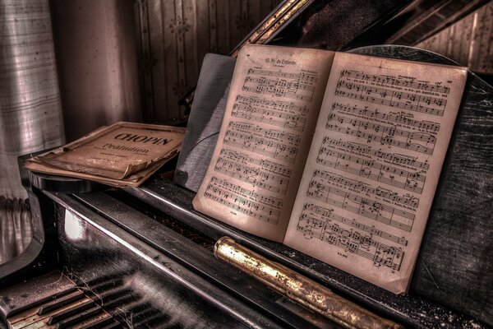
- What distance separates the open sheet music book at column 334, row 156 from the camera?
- about 1.36 meters
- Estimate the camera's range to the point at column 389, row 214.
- about 1.28 meters
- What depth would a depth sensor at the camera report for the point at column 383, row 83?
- about 1.32 meters
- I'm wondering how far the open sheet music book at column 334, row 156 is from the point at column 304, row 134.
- about 0.10 meters
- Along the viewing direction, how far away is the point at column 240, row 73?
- about 1.57 meters
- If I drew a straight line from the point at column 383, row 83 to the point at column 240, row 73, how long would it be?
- about 0.36 meters
